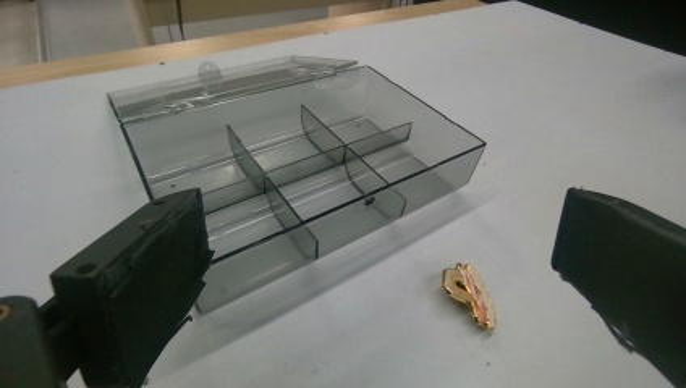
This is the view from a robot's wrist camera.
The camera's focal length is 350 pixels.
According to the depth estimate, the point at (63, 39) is 1.70 metres from the camera.
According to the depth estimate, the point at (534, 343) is 0.17 metres from the camera.
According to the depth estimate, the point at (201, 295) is 0.15 metres from the camera.
